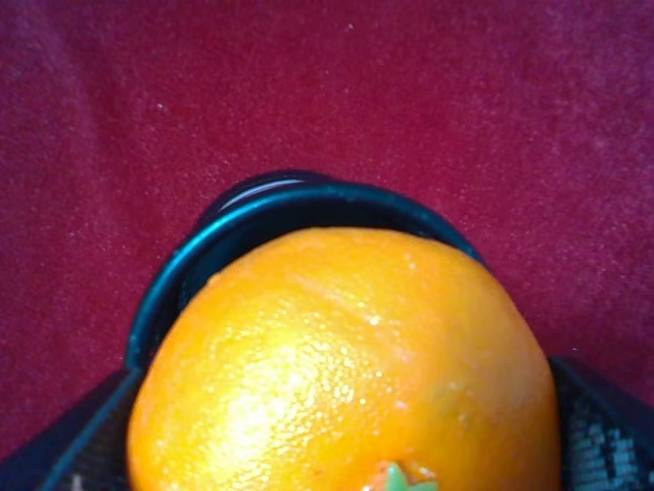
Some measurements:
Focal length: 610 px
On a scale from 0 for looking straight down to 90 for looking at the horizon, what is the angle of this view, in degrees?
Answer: 14
